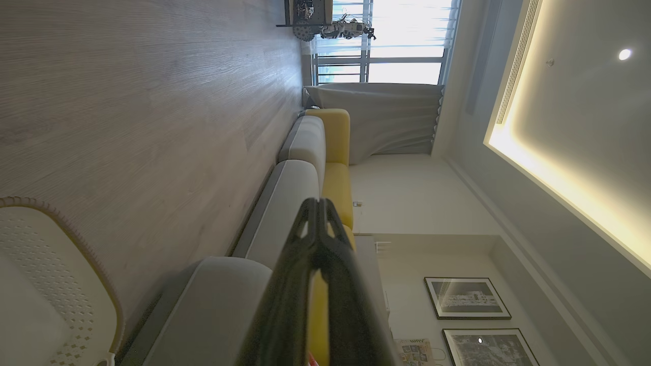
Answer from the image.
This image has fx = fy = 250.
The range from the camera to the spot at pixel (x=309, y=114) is 2.99 m.
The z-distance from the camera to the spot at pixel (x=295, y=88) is 2.89 m.
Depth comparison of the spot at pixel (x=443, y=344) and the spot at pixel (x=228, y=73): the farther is the spot at pixel (x=443, y=344).
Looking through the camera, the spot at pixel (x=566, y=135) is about 2.31 m away.
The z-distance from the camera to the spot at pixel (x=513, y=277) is 2.35 m.
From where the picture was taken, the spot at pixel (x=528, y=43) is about 2.73 m away.
